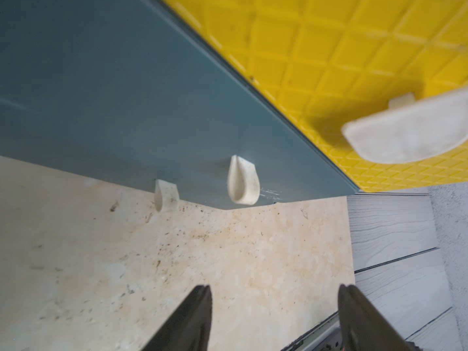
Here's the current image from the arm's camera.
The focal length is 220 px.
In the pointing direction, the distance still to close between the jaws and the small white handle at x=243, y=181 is 3 cm.
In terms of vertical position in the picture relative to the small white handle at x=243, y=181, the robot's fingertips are further down.
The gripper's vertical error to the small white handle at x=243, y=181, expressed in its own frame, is 3 cm up.
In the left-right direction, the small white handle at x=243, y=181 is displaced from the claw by 1 cm to the left.
